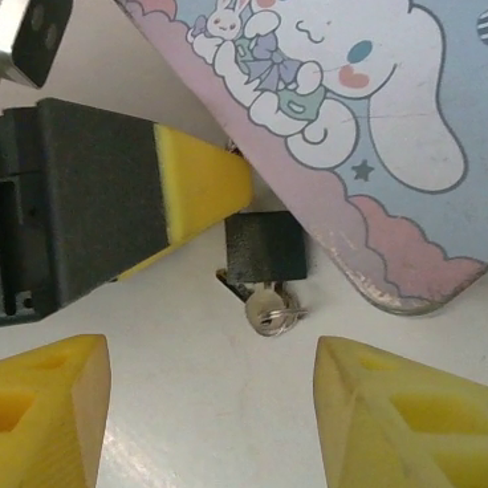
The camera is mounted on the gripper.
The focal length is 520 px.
Q1. Straight-line distance, gripper fingertips to the tin located at x=379, y=56? Answer in millimetres. Roughly is fine.
A1. 100 mm.

Q2. so is the key located at x=271, y=314 left of the tool tip or what
Answer yes or no.
A2. No.

Q3. How far away along the pointing direction is the key located at x=271, y=314 from the gripper fingertips? Answer in millimetres. Roughly is fine.
A3. 94 mm.

